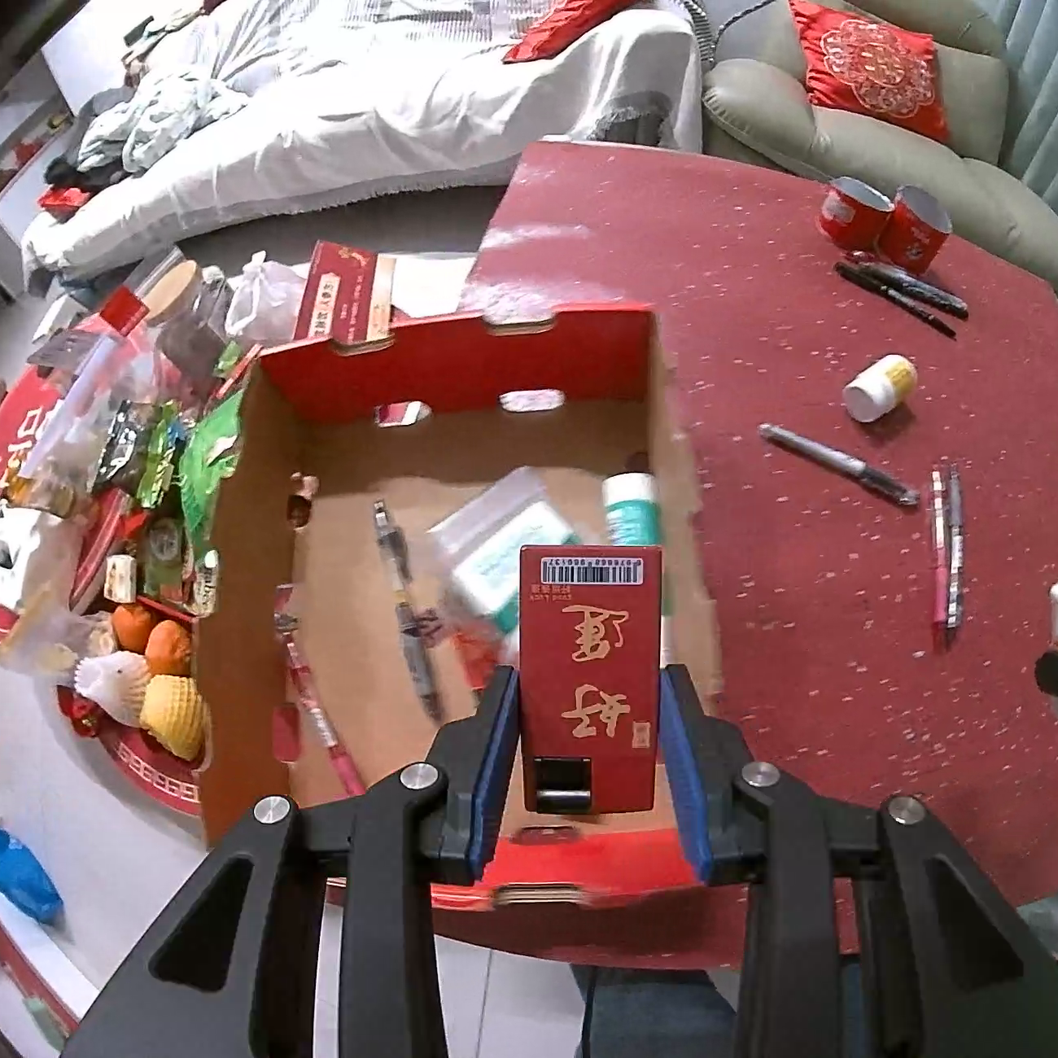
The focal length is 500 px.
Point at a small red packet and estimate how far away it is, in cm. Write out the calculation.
Location: (588, 604)
Edge pixels: (520, 679), (658, 681)
Size in pixels = sqrt((658 - 520)**2 + (681 - 679)**2) = 138 px
True size ~ 3.2 cm
Depth = focal length * true size / size in pixels = 500 * 3.2 / 138 = 11.6 cm
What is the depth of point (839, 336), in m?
0.35
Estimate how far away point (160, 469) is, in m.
0.38
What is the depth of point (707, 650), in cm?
20.2
